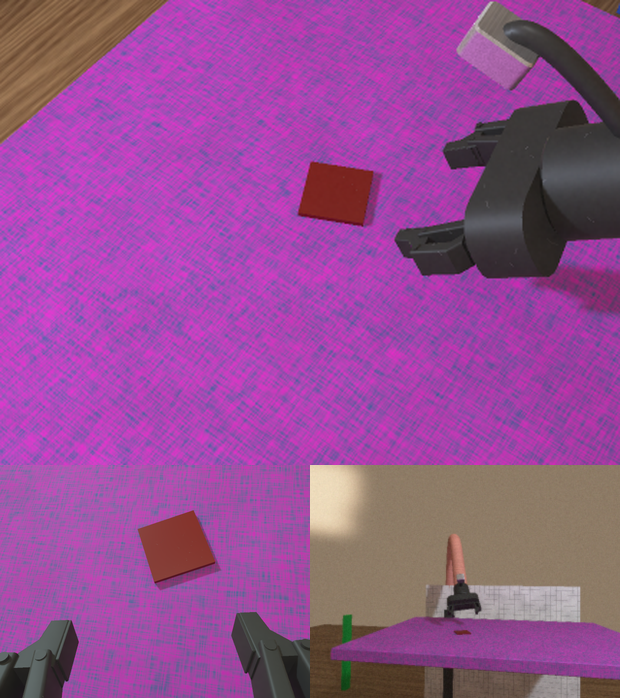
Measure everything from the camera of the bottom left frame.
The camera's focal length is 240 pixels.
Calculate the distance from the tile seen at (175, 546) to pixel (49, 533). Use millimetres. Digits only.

112

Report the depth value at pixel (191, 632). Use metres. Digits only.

0.169

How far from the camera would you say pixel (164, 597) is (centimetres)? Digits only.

18.0

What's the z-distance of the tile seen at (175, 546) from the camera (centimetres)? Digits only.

18.7

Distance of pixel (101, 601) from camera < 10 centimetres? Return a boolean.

False

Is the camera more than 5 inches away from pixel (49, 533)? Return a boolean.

True

